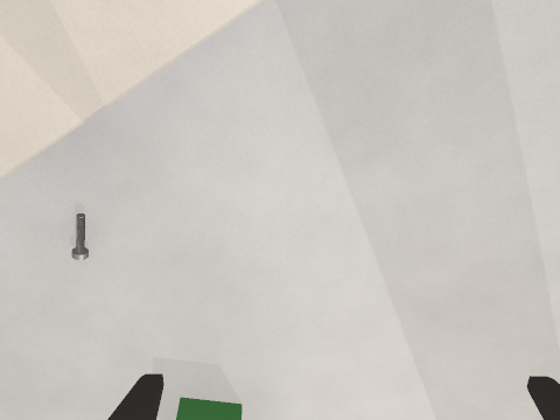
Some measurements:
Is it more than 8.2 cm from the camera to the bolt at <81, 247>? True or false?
true
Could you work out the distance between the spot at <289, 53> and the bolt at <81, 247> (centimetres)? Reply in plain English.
Around 9.9 cm.
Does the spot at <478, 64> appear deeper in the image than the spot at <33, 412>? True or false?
false
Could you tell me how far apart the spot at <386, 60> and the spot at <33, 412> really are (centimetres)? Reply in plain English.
approx 20.1 cm
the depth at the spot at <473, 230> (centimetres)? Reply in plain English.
It's roughly 19.4 cm from the lens.
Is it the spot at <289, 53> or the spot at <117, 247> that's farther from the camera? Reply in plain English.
That's the spot at <117, 247>.
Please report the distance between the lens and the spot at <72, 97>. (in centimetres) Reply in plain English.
Close to 14.4 cm.
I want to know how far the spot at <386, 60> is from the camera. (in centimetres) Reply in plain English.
The camera is 16.7 cm from the spot at <386, 60>.
